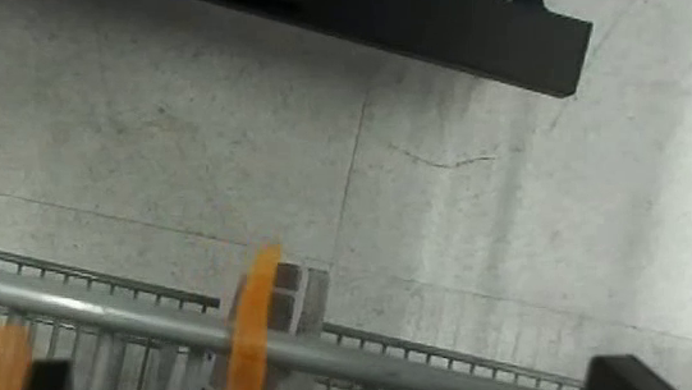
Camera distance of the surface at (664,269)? About 1047 millimeters.
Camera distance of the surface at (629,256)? About 1040 millimeters.
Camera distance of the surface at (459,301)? About 992 millimeters.
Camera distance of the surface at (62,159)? About 907 millimeters.
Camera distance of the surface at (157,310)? About 204 millimeters.
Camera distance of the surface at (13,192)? About 892 millimeters.
